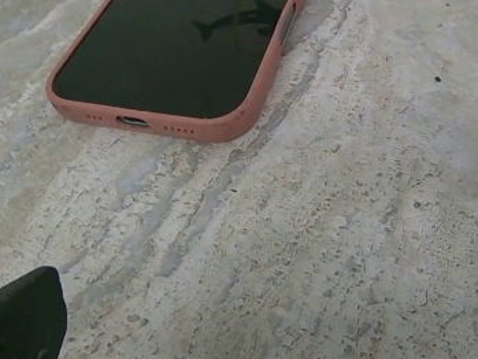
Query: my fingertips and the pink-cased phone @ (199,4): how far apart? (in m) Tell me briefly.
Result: Roughly 0.133 m.
